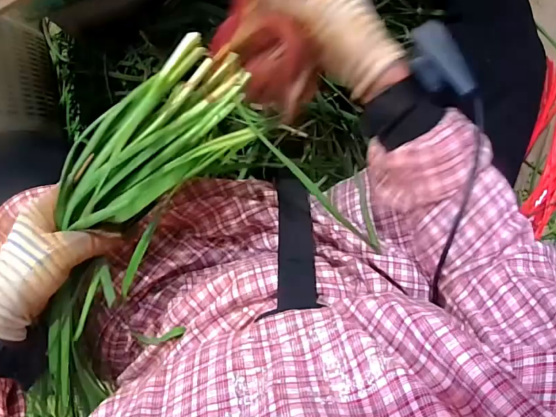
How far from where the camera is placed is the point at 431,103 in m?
0.312

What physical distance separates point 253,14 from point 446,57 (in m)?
0.173

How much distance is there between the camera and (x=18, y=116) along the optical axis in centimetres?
56.3

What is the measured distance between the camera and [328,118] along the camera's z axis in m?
0.556

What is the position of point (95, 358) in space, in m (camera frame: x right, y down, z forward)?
(-0.186, 0.163, 0.390)

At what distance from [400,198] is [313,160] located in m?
0.285

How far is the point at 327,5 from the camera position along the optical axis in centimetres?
31.4

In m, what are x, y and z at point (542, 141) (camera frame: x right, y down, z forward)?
(0.523, -0.112, 0.684)

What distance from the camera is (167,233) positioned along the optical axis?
0.422 m

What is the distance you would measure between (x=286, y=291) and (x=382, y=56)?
205 millimetres

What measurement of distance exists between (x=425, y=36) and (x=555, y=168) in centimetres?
58.2

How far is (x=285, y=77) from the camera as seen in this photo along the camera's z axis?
35.8 cm

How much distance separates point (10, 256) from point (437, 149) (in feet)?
1.100

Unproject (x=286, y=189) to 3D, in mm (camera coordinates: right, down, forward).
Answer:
(9, -19, 430)

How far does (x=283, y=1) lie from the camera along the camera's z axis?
330 millimetres

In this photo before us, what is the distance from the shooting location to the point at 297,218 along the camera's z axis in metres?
0.394

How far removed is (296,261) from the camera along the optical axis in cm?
35.8
